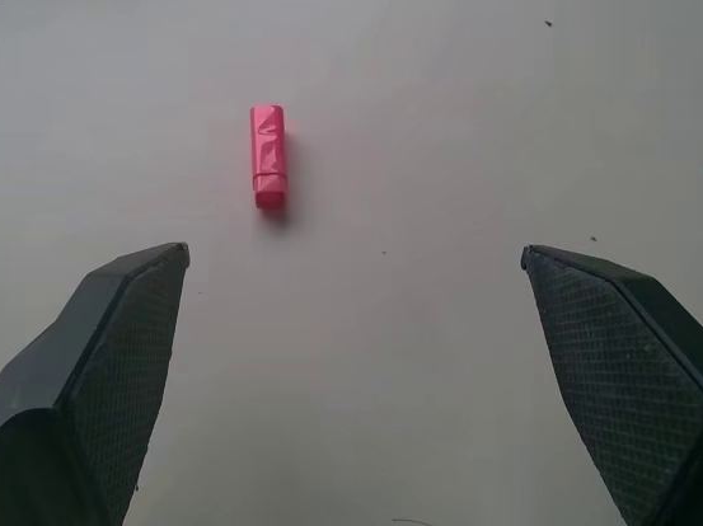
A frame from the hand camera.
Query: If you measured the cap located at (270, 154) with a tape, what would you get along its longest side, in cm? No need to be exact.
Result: roughly 3cm
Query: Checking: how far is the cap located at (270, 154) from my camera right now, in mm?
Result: roughly 147mm
